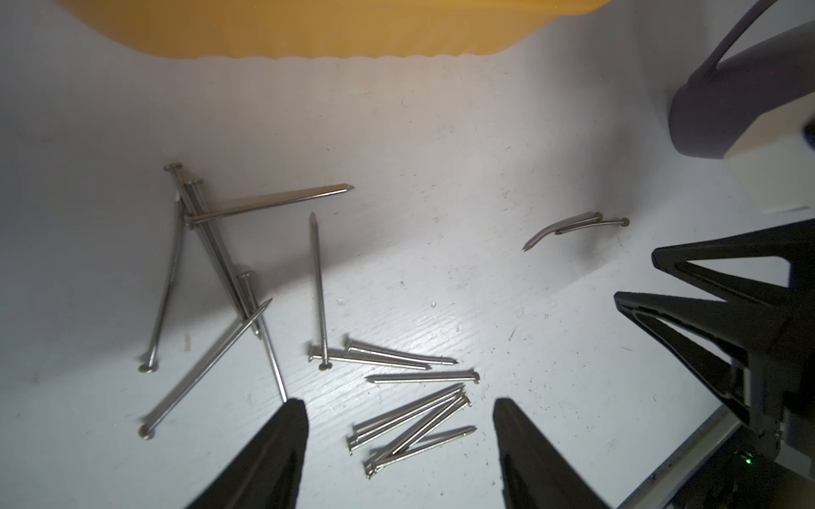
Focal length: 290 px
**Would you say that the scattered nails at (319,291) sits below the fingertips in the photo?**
No.

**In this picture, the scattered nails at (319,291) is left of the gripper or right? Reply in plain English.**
To center on the scattered nails at (319,291), the arm must translate left.

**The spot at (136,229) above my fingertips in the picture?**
Yes.

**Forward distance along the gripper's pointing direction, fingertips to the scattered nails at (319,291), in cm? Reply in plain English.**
Depth-wise, along the approach, the scattered nails at (319,291) lies in front of the fingers by 5.9cm.

